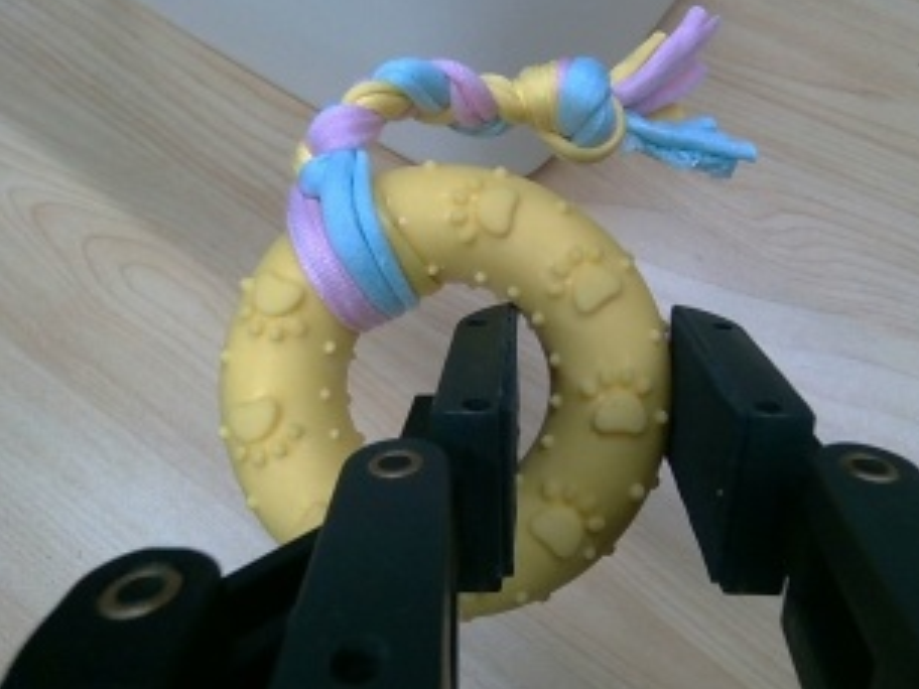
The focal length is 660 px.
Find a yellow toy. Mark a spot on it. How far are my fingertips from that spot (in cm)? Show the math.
Where the fingertips would meet: pixel (592, 376), depth ≈ 11.2 cm
Yellow toy: pixel (409, 231), depth ≈ 9.4 cm
Ahead = object depth - fingertip depth = 9.4 - 11.2 = -1.8 cm
Right of the fingertips ≈ -2.8 cm
Down from the fingertips ≈ -2.2 cm
Total distance = √(ahead² + right² + down²) = √((-1.8)² + (-2.8)² + (-2.2)²) = 4.0 cm
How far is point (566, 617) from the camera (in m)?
0.21
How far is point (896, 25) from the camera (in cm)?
28.0
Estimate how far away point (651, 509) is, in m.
0.22
